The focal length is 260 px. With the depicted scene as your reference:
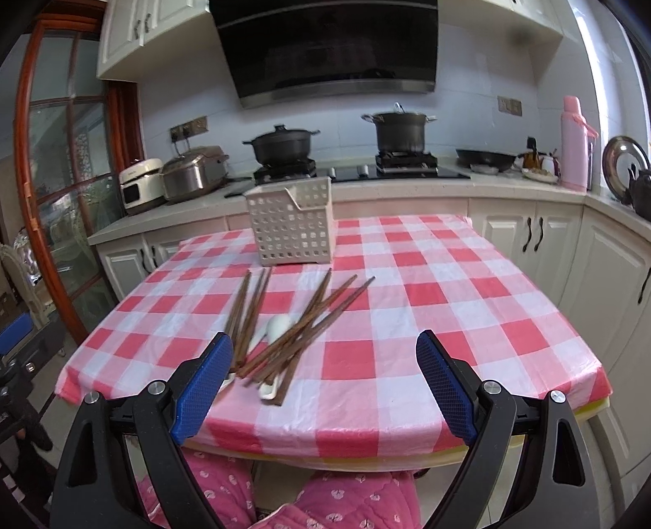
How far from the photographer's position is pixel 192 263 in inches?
22.28

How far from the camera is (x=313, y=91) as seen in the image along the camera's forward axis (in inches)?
37.58

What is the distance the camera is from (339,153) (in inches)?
46.02

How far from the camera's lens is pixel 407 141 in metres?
0.798

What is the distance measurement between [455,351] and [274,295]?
27.4 centimetres

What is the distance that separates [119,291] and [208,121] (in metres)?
0.979

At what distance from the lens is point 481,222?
0.693m

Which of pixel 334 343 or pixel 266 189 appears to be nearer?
pixel 334 343

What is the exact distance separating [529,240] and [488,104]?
82.3cm

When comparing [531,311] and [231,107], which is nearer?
[531,311]

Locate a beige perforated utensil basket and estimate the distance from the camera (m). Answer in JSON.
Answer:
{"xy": [292, 224], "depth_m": 0.448}

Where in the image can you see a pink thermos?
[574, 144]

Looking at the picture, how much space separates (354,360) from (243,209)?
58.3 centimetres

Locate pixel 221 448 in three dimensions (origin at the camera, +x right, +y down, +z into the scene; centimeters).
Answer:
(-11.8, 20.7, 21.6)

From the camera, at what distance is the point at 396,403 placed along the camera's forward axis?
8.08 inches

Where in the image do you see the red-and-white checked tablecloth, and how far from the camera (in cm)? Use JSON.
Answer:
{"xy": [406, 305], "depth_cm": 33.4}

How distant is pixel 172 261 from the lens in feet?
1.968

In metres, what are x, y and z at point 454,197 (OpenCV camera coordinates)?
(0.373, -0.193, 0.657)

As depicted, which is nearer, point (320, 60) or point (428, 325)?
point (428, 325)

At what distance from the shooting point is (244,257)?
0.551 metres
